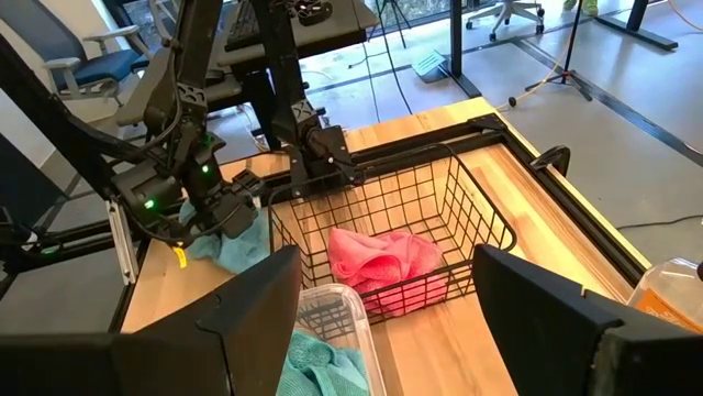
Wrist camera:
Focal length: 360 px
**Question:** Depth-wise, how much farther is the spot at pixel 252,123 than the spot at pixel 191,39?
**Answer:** 227.9 centimetres, approximately.

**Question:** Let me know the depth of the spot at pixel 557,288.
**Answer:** Somewhere near 7.4 centimetres.

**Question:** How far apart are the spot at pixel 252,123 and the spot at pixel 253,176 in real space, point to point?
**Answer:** Best guess: 225.6 centimetres.

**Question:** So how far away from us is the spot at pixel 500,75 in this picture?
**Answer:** 261.4 centimetres, roughly.

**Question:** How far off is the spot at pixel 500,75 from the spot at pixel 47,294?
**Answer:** Straight line: 315.0 centimetres.

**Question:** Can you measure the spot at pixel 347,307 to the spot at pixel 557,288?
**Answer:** Estimated: 30.4 centimetres.

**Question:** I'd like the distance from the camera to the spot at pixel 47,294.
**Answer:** Roughly 188.4 centimetres from the viewpoint.

